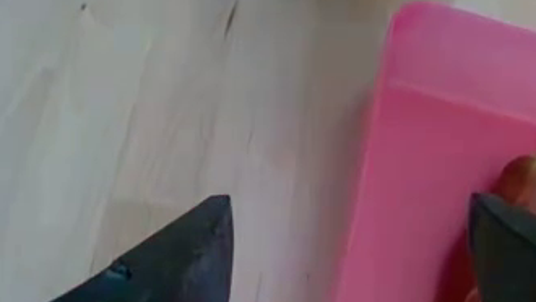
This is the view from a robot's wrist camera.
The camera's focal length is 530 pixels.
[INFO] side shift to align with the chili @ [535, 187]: 4 inches to the right
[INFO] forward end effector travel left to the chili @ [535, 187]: 6 inches
